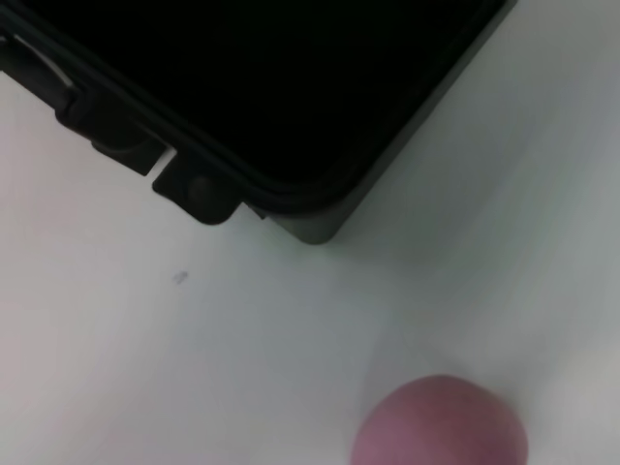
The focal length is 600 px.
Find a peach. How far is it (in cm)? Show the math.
Location: (441, 426)
Edges: (365, 420), (519, 420)
Size in pixels = 519 − 365 = 154 px
Real size ≈ 5.4 cm
Depth = focal length × real size / size in pixels = 600 × 5.4 / 154 = 21.0 cm
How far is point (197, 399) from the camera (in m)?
0.23
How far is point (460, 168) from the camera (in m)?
0.24
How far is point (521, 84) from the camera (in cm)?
24.0
